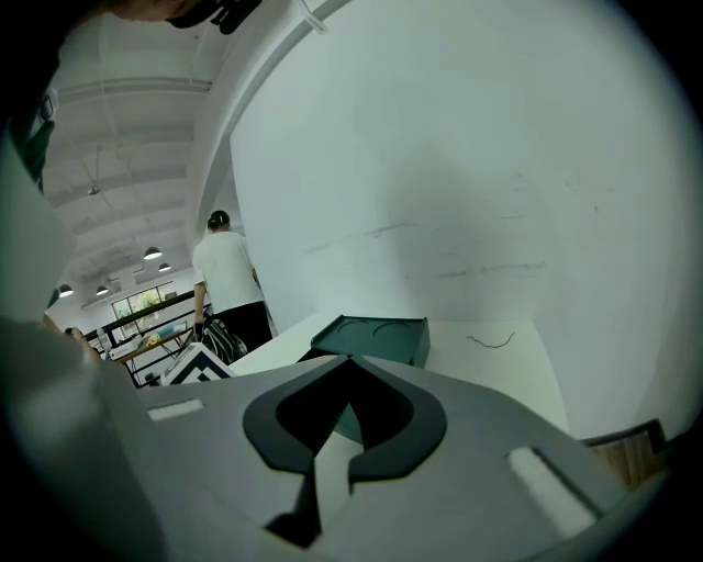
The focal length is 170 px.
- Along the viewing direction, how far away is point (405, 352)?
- 28.5 cm
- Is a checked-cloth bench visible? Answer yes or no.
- no
